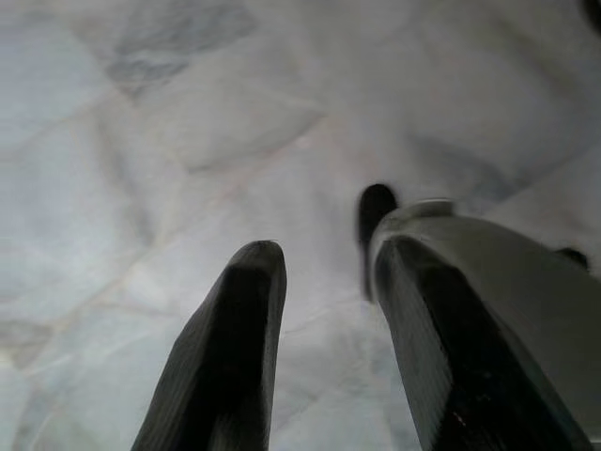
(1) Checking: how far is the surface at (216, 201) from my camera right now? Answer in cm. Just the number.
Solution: 63.7
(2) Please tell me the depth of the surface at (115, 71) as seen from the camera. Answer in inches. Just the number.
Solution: 25.0
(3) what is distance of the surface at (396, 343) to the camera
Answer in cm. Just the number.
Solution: 8.9
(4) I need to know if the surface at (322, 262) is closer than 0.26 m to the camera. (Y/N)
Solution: N.
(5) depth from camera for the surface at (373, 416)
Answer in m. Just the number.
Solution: 0.663
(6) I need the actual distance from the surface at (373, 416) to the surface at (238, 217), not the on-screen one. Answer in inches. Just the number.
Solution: 16.4
